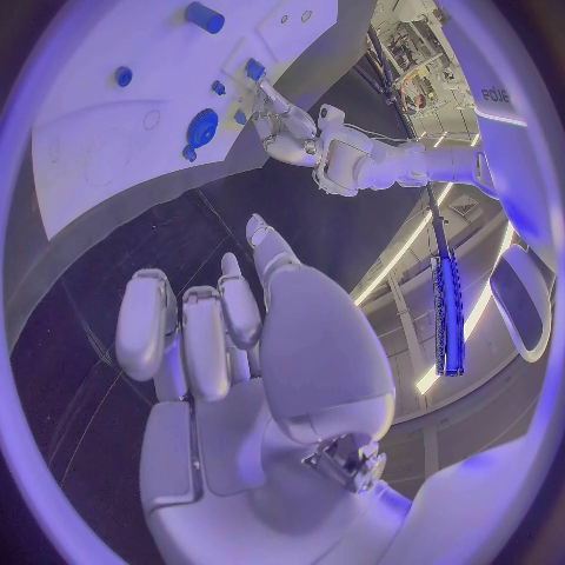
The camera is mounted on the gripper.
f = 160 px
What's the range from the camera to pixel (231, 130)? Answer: ~29 cm.
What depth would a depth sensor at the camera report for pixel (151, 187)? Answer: ~21 cm.
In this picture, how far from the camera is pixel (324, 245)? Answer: ~121 cm.
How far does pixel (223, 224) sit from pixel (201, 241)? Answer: ~19 cm.
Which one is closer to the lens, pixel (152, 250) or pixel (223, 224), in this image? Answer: Pixel (152, 250).
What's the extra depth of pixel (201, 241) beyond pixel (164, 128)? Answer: ~74 cm.
